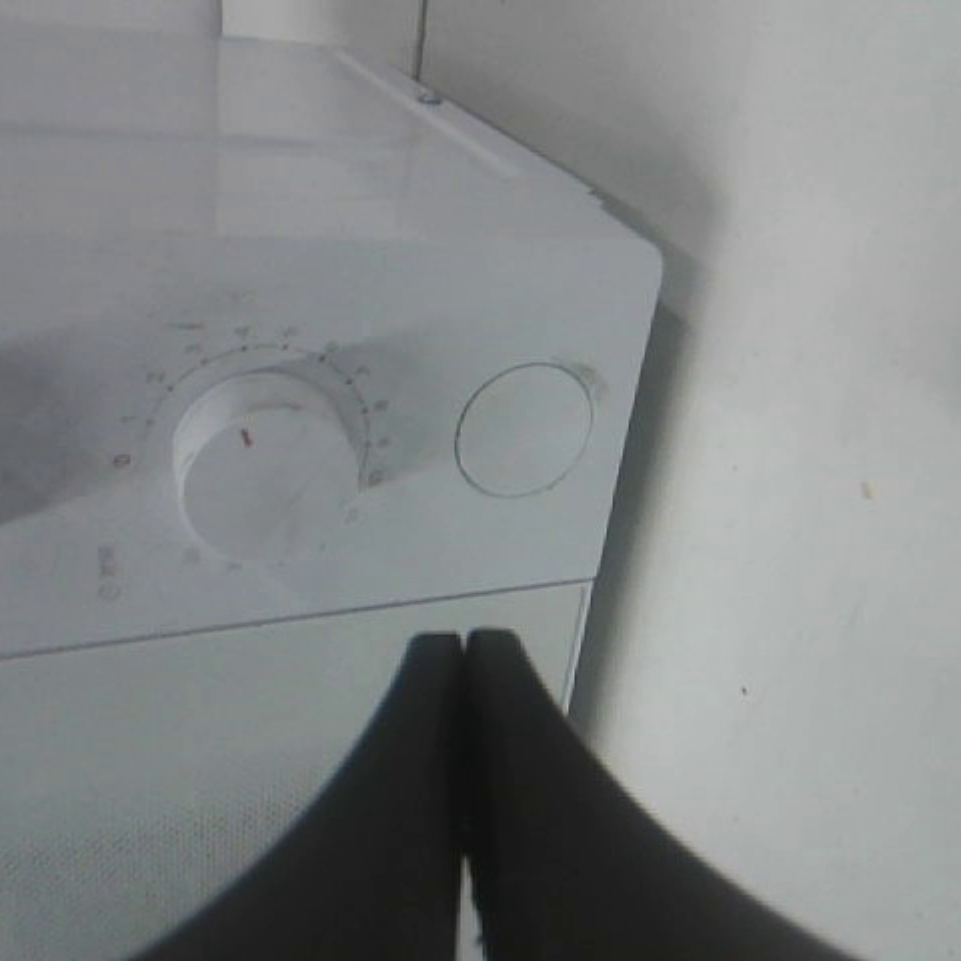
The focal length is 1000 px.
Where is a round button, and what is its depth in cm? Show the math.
Position in the image: (525, 429)
Edges: (470, 484), (575, 379)
Span in the image = √((575 − 470)² + (484 − 379)²) = 148 px
Actual span ≈ 3.5 cm
Distance = focal length × actual span ÷ span in the image = 1000 × 3.5 ÷ 148 = 23.6 cm
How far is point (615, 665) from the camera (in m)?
0.276
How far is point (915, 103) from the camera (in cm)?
18.0
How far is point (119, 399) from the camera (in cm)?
20.1
